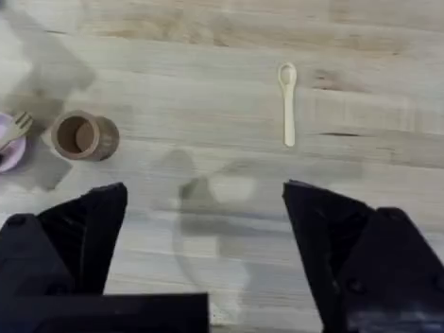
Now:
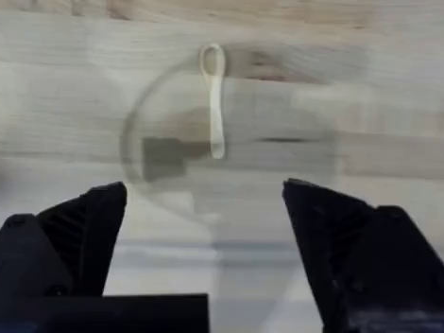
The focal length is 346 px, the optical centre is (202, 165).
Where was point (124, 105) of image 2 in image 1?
[221, 105]
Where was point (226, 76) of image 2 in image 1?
[297, 86]
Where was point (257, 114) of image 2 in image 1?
[320, 114]
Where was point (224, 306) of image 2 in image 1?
[293, 275]
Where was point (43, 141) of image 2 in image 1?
[160, 129]
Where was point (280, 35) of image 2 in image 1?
[336, 58]
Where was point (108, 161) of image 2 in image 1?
[206, 146]
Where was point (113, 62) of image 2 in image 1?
[215, 75]
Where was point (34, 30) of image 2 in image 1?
[163, 52]
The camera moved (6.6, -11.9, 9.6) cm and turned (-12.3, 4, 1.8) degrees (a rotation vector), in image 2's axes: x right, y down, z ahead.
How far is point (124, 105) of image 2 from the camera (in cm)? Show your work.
Match in image 1: (221, 105)
Lens distortion: small
Corrected for the turn = (221, 105) rotated by (12.3, -4, -1.8) degrees = (194, 24)
Disparity in y = 24 - 105 = -81 px
Pixels from centre = 24 - 165 = -141 px
Depth = (focal length * move down - pixels from centre * move ahead) / disparity = (346 * (-11.9) - (-141) * 9.6) / (-81) = (-4117.4 - (-1353.6)) / (-81) = -2763.8 / (-81) = 34.1 cm
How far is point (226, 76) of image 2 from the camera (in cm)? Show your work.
Match in image 1: (297, 86)
Lens distortion: small
Corrected for the turn = (297, 86) rotated by (12.3, -4, -1.8) degrees = (274, 2)
Disparity in y = 2 - 76 = -74 px
Pixels from centre = 2 - 165 = -163 px
Depth = (focal length * move down - pixels from centre * move ahead) / disparity = (346 * (-11.9) - (-163) * 9.6) / (-74) = (-4117.4 - (-1564.8)) / (-74) = -2552.6 / (-74) = 34.5 cm
